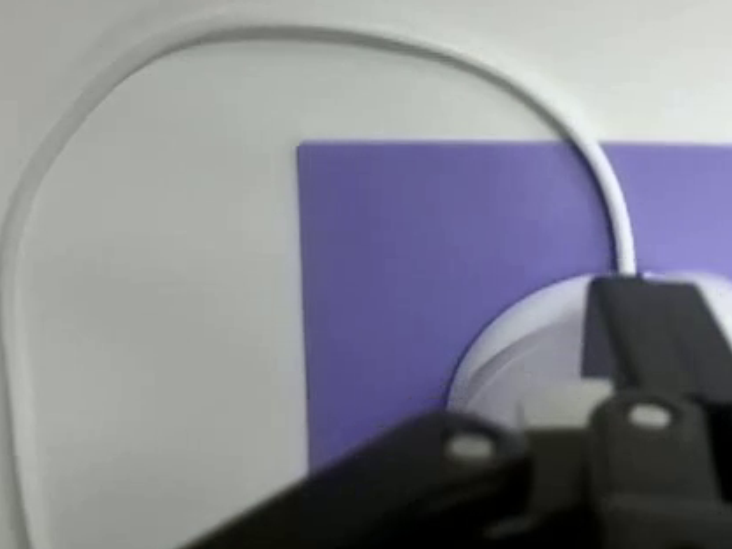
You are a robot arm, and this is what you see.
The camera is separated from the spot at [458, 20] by 17.4 inches.
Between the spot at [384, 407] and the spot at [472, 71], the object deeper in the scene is the spot at [384, 407].
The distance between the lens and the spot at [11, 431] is 21.3 inches.
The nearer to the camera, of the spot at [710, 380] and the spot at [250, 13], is the spot at [710, 380].
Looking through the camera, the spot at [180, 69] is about 18.1 inches away.
